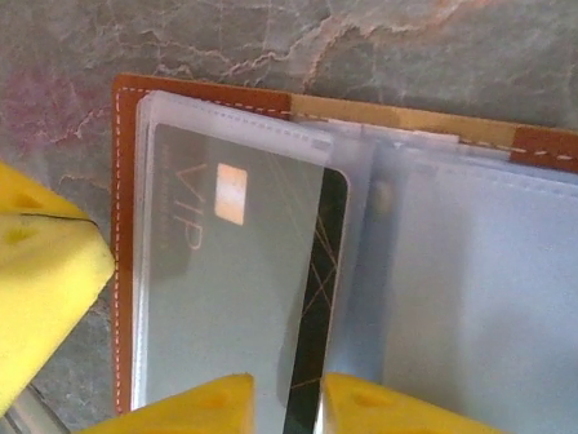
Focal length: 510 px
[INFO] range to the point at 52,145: 0.175 metres.
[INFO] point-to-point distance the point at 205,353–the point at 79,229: 0.047 metres.
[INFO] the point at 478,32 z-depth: 0.077 metres.
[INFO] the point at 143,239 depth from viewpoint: 0.139 metres.
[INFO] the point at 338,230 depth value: 0.093 metres.
